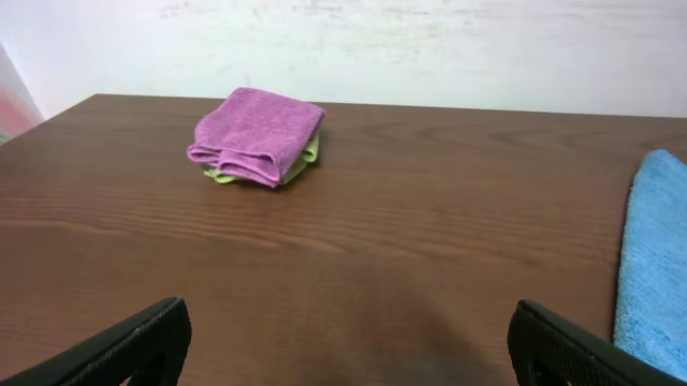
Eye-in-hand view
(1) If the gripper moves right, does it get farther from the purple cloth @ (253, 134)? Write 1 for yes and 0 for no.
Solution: 1
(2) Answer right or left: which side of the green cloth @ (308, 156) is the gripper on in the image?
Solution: Right
